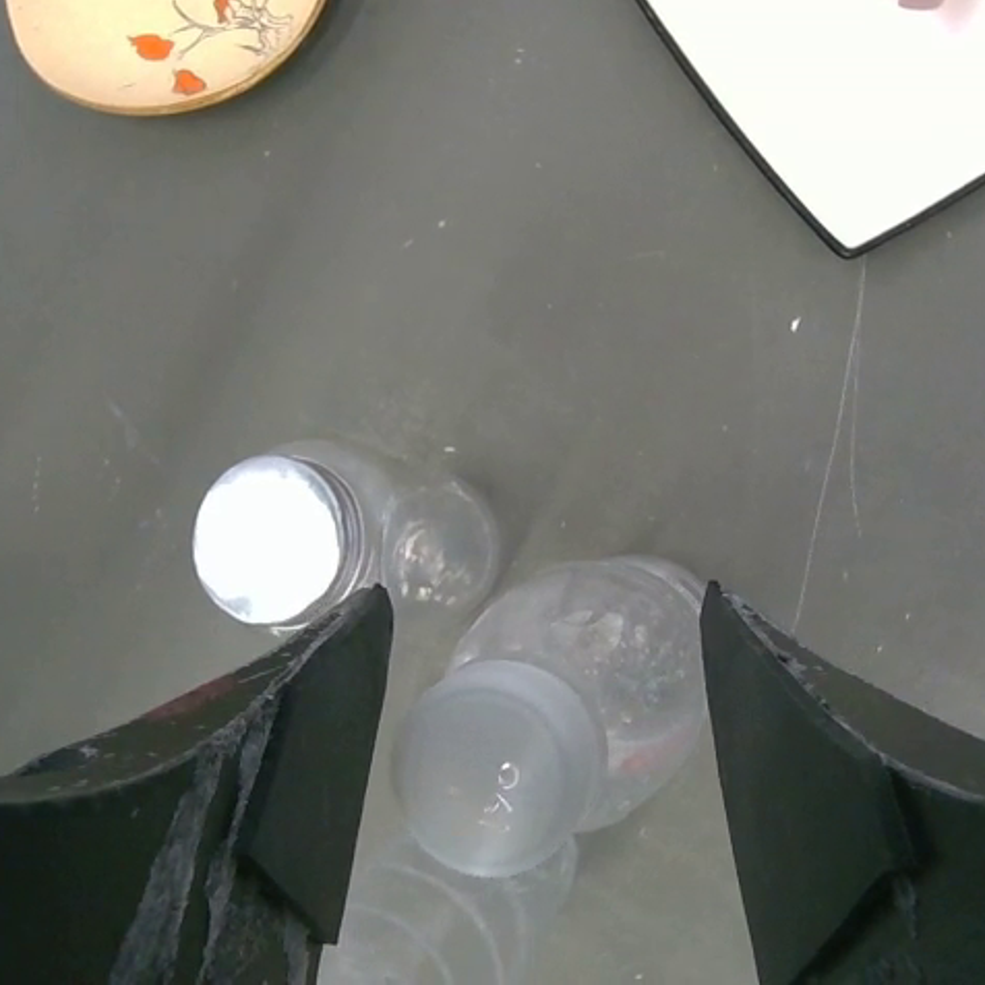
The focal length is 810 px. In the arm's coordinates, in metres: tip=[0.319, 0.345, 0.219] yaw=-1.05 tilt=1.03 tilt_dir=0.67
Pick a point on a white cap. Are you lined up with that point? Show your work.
White cap: pixel (499, 748)
Where the gripper would land if it went straight down: (664, 606)
Error right in the image ~ -0.002 m
Error up in the image ~ -0.021 m
Image right, in the arm's axes = (cos(yaw), sin(yaw)) = (cos(-1.05), sin(-1.05)) = (0.498, -0.867)
Image up, in the arm's axes = (-sin(yaw), cos(yaw)) = (0.867, 0.498)
Move = error right * image right + error up * image up = -0.002 * (0.498, -0.867) + (-0.021) * (0.867, 0.498) = (-0.019, -0.009) m
Target = tip + move = (0.319, 0.345) + (-0.019, -0.009) = (0.300, 0.336) m
Length of the move = sqrt((-0.019)**2 + (-0.009)**2) = 0.021 m
Lined up (within 0.02 m)? 0.021 >= 0.02, so no
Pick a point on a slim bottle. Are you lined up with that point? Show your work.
Slim bottle: pixel (311, 520)
Where the gripper would land if it went straight down: (664, 606)
Error right in the image ~ -0.090 m
Error up in the image ~ 0.025 m
Image right, in the arm's axes = (cos(yaw), sin(yaw)) = (cos(-1.05), sin(-1.05)) = (0.498, -0.867)
Image up, in the arm's axes = (-sin(yaw), cos(yaw)) = (0.867, 0.498)
Move = error right * image right + error up * image up = -0.090 * (0.498, -0.867) + 0.025 * (0.867, 0.498) = (-0.023, 0.090) m
Target = tip + move = (0.319, 0.345) + (-0.023, 0.090) = (0.296, 0.435) m
Length of the move = sqrt((-0.023)**2 + 0.090**2) = 0.093 m
Lined up (within 0.02 m)? 0.093 >= 0.02, so no
